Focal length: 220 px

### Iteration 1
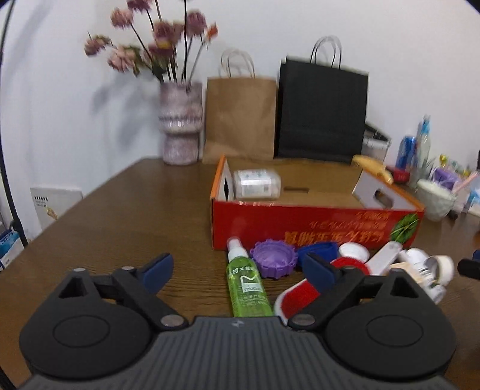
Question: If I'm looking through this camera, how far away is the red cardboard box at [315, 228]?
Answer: Approximately 10.5 inches.

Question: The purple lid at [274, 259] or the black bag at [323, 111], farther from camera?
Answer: The black bag.


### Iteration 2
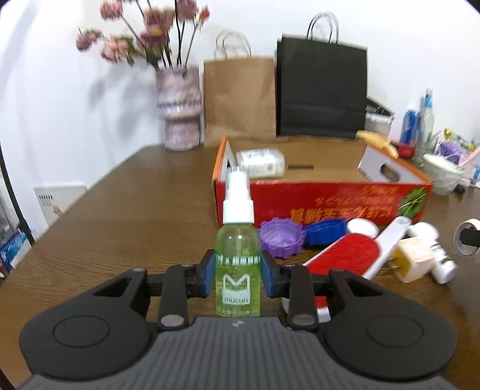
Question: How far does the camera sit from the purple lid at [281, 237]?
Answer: Approximately 9.4 inches.

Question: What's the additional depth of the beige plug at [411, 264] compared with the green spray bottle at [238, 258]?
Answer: Approximately 1.7 inches.

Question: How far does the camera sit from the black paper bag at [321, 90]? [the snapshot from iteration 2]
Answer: Approximately 20.6 inches.

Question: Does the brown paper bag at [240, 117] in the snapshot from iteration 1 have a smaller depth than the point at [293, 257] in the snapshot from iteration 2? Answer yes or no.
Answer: No.

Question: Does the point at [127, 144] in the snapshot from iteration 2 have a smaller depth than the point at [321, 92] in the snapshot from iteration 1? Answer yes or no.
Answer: No.

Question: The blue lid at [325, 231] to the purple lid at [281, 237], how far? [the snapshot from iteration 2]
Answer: Approximately 2.0 inches.

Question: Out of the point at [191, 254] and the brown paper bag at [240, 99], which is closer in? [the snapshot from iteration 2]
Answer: The point at [191, 254].

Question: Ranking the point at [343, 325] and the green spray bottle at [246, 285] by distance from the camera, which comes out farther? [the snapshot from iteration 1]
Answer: The green spray bottle at [246, 285].

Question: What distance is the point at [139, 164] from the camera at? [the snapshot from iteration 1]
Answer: Approximately 25.0 inches.

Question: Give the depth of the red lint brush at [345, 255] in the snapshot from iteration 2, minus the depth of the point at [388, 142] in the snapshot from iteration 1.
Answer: -15.2 inches.

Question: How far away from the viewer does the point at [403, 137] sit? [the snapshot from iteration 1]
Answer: Approximately 26.2 inches.

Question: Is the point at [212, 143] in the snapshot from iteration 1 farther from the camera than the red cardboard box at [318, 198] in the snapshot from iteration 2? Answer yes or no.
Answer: Yes.

